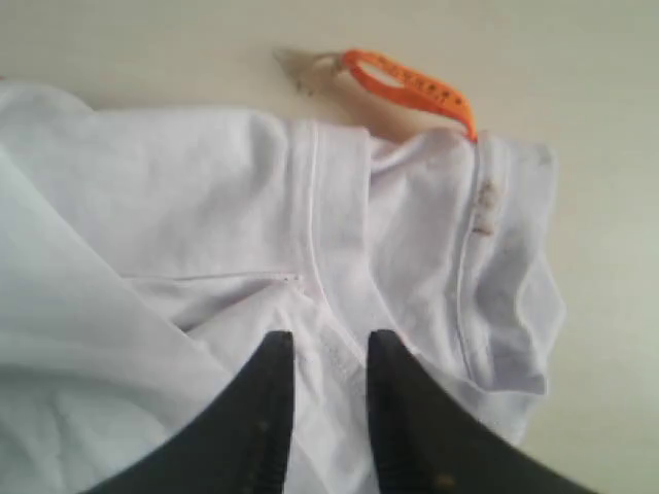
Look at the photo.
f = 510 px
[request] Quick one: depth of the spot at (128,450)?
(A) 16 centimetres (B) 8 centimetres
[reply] A
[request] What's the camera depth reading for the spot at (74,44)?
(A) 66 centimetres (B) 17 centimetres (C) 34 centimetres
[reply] B
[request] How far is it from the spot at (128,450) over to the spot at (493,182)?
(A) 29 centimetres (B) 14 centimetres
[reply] B
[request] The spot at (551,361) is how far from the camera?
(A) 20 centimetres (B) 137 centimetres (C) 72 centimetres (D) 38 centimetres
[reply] A
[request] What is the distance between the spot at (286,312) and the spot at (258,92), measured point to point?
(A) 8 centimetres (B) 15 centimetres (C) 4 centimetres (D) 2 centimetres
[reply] A
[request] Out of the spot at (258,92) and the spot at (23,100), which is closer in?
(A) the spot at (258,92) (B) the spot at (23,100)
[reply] B
